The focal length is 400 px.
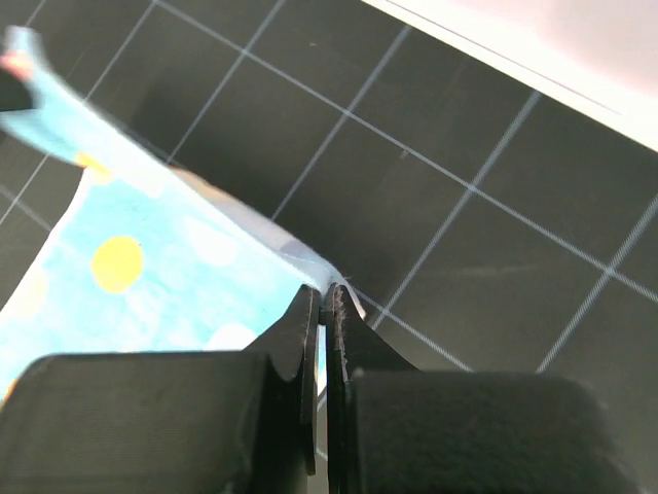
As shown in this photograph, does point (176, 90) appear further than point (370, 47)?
Yes

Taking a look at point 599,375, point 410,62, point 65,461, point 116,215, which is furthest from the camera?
point 116,215

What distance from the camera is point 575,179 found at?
0.273m

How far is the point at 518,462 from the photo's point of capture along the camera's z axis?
0.029 metres

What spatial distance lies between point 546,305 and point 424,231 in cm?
9.4

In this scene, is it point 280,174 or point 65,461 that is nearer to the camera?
point 65,461

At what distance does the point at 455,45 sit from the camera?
0.983 ft

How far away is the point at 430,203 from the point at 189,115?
0.207m

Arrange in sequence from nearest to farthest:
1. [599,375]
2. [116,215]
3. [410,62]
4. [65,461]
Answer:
[65,461], [599,375], [410,62], [116,215]

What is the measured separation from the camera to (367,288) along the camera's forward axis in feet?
0.948

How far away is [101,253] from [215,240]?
104 millimetres

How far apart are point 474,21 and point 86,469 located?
1.104ft

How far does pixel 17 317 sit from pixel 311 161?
0.919 ft

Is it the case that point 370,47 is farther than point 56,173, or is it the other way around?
point 56,173

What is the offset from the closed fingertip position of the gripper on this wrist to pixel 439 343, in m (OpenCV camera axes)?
(0.077, 0.048, 0.126)

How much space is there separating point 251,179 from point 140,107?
123mm

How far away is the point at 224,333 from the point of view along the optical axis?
0.299 m

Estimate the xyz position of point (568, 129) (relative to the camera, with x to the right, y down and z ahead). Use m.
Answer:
(0.166, -0.082, 0.278)

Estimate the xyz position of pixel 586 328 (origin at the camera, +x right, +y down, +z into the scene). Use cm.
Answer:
(16.8, 5.4, 26.1)

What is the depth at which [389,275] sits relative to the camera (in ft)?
0.942

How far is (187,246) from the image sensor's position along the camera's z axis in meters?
0.312

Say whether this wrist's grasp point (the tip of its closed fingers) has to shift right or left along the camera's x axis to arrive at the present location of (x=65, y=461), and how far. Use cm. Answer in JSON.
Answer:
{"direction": "left", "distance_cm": 1.7}

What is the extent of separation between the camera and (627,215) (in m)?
0.265

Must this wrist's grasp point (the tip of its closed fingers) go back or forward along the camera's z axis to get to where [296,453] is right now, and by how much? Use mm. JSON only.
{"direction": "back", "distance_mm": 88}

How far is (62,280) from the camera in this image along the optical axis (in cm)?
33.3

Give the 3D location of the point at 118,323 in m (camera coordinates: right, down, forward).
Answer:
(-0.169, 0.061, 0.318)

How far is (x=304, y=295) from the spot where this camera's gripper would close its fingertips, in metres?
0.020
